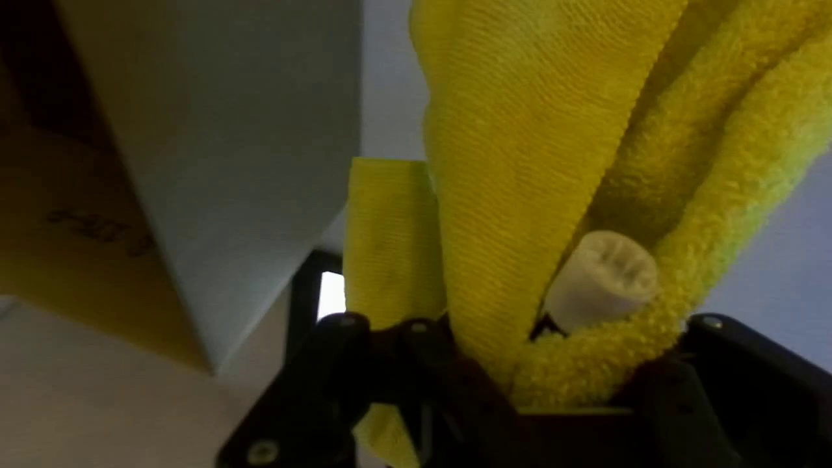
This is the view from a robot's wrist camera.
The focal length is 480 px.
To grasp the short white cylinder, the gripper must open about 2 cm.
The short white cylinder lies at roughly 11 cm from the camera.
